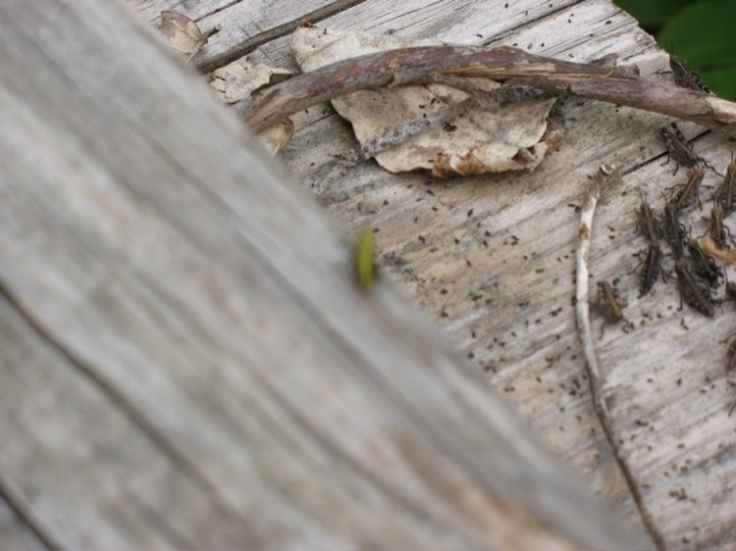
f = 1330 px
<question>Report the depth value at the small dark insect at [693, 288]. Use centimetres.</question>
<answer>around 30.5 cm</answer>
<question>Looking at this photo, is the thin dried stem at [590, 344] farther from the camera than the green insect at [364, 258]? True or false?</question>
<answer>true</answer>
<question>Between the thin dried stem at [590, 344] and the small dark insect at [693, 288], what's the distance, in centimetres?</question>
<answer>around 3.0 cm</answer>
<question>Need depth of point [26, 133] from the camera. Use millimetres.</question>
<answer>around 230 mm</answer>
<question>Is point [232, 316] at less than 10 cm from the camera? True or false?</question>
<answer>false</answer>
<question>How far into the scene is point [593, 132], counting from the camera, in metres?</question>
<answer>around 0.338 m</answer>
